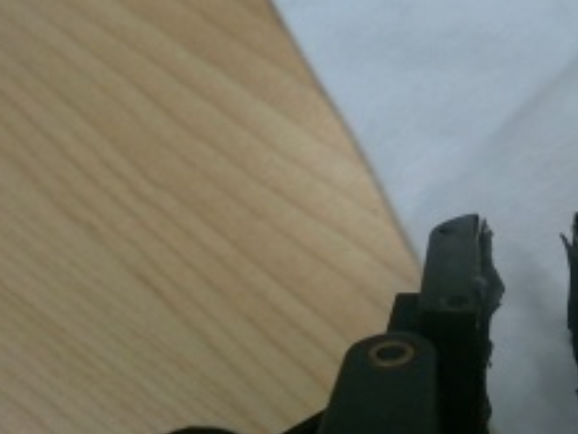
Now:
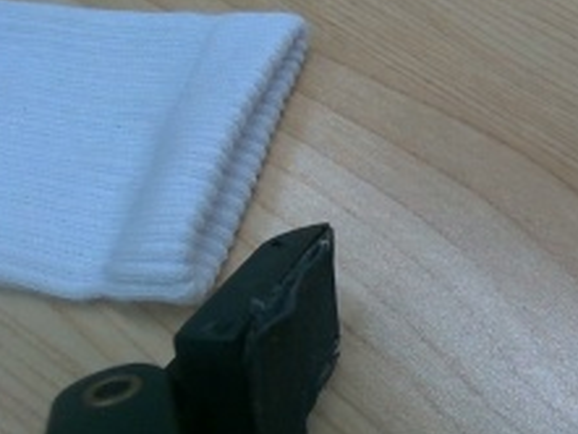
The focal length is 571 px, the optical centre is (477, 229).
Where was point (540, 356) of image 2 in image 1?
out of view
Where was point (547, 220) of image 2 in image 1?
out of view
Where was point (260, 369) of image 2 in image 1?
on the gripper
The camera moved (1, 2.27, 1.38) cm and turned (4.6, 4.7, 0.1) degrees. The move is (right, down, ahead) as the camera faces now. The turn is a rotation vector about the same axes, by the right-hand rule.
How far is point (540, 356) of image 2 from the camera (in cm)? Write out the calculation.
Match in image 1: out of view, so can't triangulate
Depth ≈ 10.5 cm
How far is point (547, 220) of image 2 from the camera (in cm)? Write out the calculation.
Match in image 1: out of view, so can't triangulate
Depth ≈ 11.7 cm
